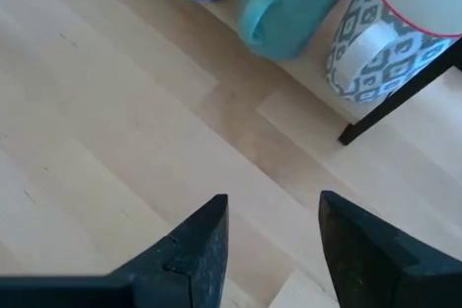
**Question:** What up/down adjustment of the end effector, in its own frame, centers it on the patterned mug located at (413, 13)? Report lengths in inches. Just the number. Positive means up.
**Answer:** 2.7

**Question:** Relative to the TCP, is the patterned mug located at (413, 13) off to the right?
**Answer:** yep

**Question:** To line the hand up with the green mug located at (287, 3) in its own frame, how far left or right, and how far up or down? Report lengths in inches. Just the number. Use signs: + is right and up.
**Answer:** 0.8, 3.0

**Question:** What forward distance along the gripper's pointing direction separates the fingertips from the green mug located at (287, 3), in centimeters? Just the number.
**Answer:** 16.3

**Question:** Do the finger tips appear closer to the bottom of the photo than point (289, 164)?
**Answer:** yep

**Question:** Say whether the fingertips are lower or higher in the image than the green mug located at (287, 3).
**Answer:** lower

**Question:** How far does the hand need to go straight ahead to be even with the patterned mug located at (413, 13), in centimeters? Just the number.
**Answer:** 13.1

